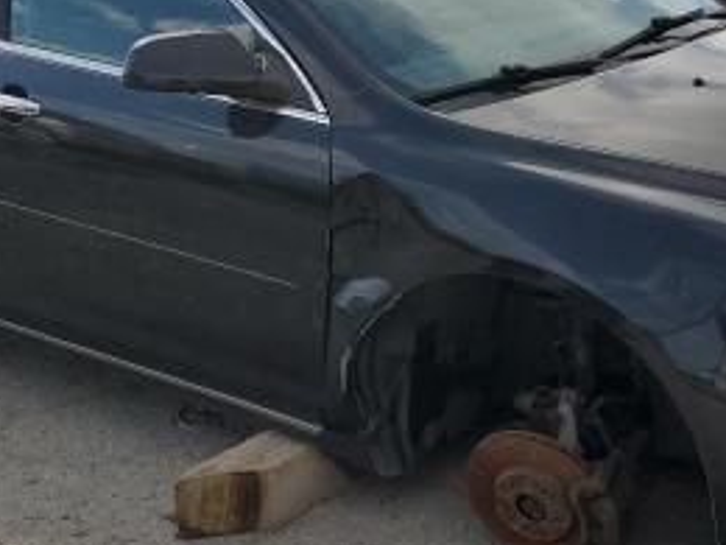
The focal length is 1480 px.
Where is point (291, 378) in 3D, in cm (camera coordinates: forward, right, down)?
(359, -17, 26)

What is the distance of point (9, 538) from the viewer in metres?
3.73

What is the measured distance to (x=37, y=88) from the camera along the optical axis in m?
3.96

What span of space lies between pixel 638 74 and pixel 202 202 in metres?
1.12

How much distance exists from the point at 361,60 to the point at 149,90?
56cm

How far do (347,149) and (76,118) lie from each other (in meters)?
0.88

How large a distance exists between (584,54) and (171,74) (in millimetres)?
1072

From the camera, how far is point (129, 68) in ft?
11.5

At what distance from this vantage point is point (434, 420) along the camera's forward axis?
141 inches

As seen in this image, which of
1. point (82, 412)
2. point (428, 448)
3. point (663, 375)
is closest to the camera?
point (663, 375)

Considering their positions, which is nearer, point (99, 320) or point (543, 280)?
point (543, 280)

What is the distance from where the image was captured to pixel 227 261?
362 cm

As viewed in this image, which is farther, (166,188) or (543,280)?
(166,188)

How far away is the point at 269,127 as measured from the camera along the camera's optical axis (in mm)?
3493

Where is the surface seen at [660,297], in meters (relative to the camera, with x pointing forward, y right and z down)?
(2.95, 0.59, 0.05)

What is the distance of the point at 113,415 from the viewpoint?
174 inches

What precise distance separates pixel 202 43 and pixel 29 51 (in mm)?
795

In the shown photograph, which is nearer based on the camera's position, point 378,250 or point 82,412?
point 378,250

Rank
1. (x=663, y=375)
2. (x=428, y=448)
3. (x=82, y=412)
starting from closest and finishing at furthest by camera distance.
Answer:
(x=663, y=375), (x=428, y=448), (x=82, y=412)

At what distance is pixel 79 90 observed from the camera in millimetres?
3876

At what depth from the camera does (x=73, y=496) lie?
393 centimetres

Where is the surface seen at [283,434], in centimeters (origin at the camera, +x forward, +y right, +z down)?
(377, -20, 41)

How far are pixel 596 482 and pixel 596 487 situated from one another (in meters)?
0.01
